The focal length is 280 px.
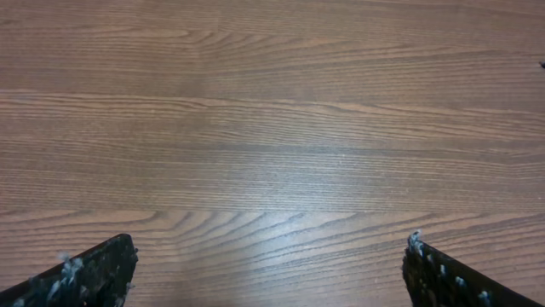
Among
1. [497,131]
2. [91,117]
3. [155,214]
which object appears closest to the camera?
[155,214]

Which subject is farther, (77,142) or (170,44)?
(170,44)

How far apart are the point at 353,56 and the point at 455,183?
0.799 ft

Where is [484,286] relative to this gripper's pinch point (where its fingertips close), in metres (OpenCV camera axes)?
(0.050, -0.003, -0.032)

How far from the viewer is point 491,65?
467mm

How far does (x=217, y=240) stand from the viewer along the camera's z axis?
334mm

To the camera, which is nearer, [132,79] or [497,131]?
[132,79]

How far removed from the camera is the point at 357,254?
0.343 m

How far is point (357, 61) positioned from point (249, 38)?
0.176 meters

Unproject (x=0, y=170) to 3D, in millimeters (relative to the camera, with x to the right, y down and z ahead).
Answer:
(-337, 19, 338)

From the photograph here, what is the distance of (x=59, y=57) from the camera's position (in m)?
0.399

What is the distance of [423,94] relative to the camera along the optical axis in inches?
17.08

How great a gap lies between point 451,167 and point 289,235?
255 millimetres

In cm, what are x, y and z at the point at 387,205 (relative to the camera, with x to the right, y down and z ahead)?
(15.1, 6.8, 36.7)

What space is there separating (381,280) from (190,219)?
0.246m

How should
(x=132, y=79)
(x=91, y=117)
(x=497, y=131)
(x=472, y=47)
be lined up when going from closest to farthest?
(x=91, y=117), (x=132, y=79), (x=497, y=131), (x=472, y=47)

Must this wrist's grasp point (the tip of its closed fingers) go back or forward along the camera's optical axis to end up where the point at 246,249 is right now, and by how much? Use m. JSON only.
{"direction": "forward", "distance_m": 0.238}

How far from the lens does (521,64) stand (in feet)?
1.555

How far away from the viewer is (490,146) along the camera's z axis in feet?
1.354

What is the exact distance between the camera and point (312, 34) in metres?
0.454

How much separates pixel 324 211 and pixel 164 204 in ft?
0.662

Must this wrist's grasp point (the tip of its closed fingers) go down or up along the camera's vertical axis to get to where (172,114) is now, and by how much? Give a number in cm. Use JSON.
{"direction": "up", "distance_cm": 8.9}

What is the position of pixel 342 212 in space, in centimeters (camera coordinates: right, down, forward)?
(8.9, 7.5, 35.8)

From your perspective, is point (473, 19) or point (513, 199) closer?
point (513, 199)

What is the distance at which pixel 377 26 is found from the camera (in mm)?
473

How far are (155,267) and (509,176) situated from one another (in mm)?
497

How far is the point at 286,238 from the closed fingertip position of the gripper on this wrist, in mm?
257
